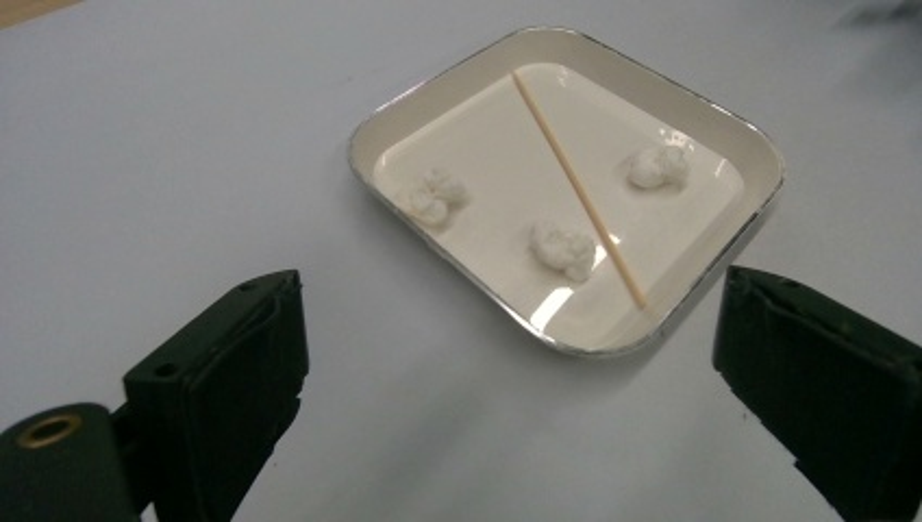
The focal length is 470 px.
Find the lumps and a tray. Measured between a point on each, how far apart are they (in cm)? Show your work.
Lumps: pixel (562, 249), depth ≈ 18.0 cm
Tray: pixel (490, 140), depth ≈ 22.8 cm
Difference in the image plane ≈ 5.9 cm
Depth difference = 22.8 - 18.0 = 4.8 cm
Total distance = sqrt(difference in the image plane^2 + depth difference^2) = sqrt(5.9^2 + 4.8^2) = 7.6 cm
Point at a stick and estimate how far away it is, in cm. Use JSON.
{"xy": [577, 190], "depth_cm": 21.0}
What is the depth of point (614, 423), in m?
0.157
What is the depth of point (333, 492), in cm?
14.3
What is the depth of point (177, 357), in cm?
6.2
